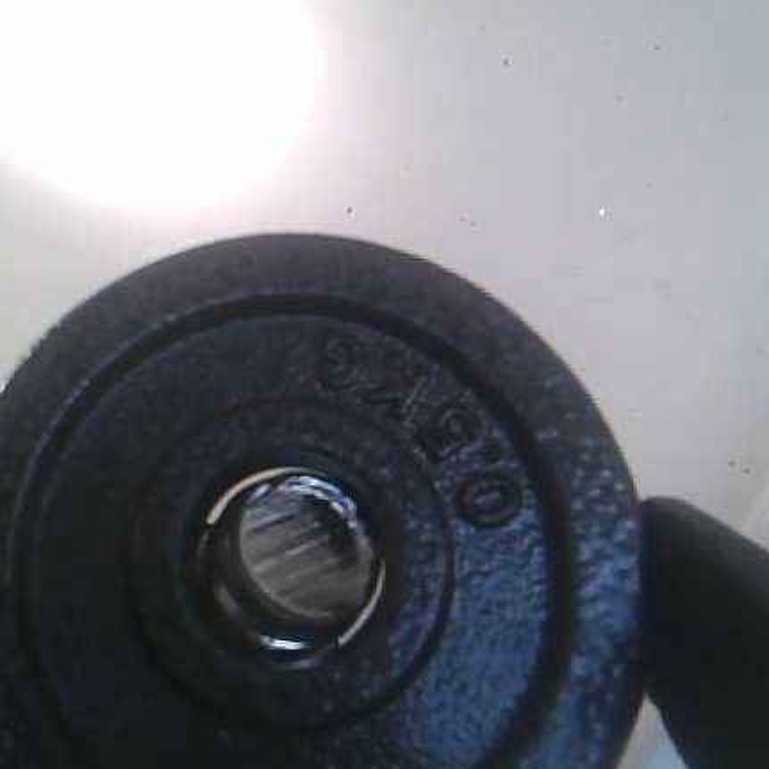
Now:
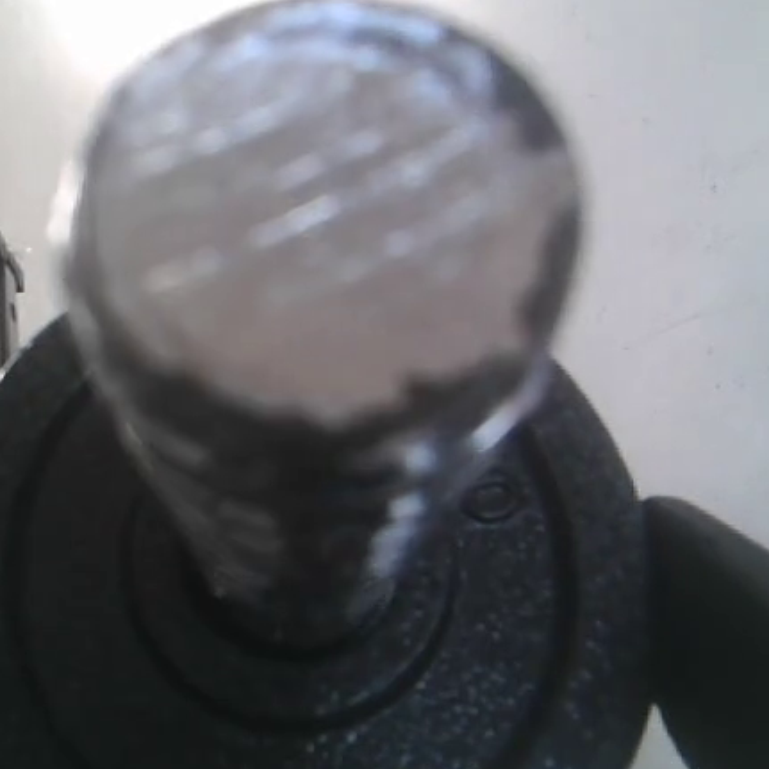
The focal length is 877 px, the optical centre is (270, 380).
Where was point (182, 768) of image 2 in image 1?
on the gripper
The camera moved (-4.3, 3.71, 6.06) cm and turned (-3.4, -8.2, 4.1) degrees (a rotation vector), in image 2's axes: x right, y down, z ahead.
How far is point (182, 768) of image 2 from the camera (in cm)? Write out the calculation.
Same point in image 1: it moves with the camera, so can't triangulate
Estimated depth: about 7.0 cm
